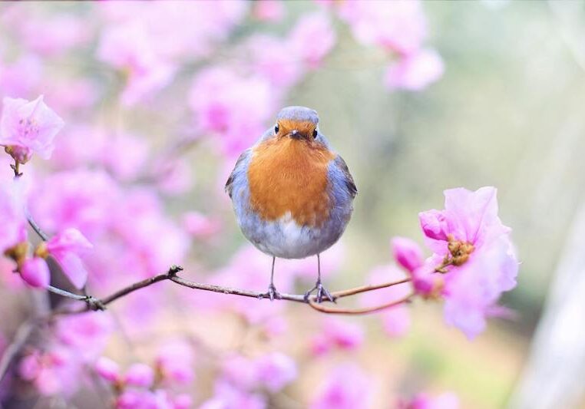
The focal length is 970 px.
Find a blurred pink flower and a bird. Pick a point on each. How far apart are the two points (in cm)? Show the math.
Blurred pink flower: pixel (471, 255), depth ~ 56.0 cm
Bird: pixel (292, 193), depth ~ 56.8 cm
Difference across the image ~ 11.0 cm
Depth difference = 56.8 - 56.0 = 0.8 cm
Straight-line distance = sqrt(difference across the image**2 + depth difference**2) = sqrt(11.0**2 + 0.8**2) = 11.0 cm
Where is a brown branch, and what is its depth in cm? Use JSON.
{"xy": [226, 290], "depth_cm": 55.1}
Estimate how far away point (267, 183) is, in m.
0.572
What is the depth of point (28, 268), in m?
0.591
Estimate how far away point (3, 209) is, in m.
0.583
